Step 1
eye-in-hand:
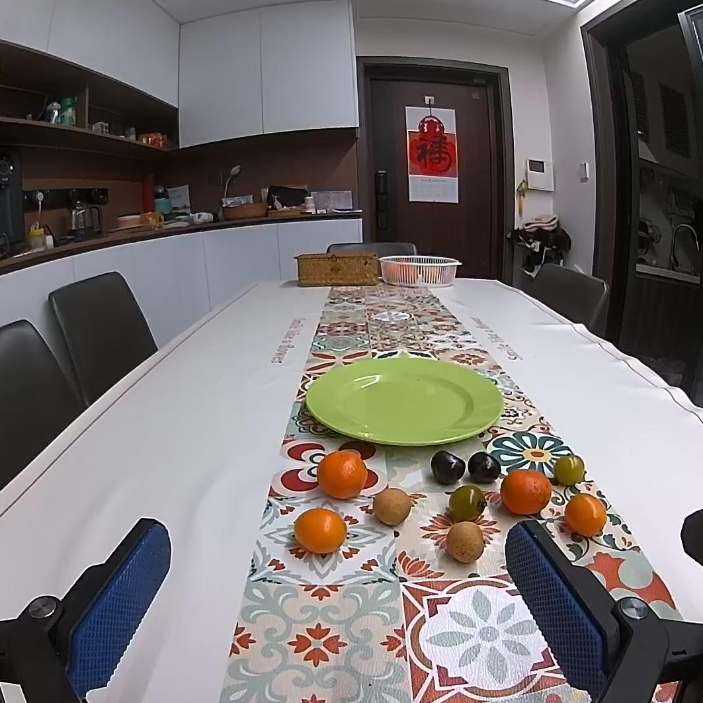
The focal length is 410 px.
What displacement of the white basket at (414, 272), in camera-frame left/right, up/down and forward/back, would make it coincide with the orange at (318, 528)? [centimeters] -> Left by 25.1 cm, down by 50.0 cm, back by 94.5 cm
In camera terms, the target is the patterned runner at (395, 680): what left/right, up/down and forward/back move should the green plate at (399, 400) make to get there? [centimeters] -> Left by 4.1 cm, down by 15.2 cm, back by 29.1 cm
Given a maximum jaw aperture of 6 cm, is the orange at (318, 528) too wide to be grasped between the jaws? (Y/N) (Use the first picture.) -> N
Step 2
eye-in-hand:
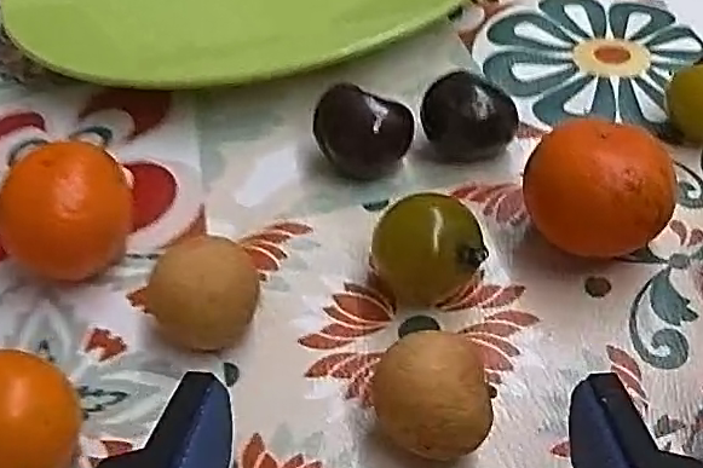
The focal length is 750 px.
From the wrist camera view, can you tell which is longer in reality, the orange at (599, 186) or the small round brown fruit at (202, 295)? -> The orange
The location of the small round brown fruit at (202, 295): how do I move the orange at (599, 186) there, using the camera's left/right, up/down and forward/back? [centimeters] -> Left by 9.5 cm, down by 2.6 cm, back by 0.8 cm
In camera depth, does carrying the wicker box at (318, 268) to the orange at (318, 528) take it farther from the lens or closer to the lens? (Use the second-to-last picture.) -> Closer
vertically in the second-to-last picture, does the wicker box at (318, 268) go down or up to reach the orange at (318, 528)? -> Down
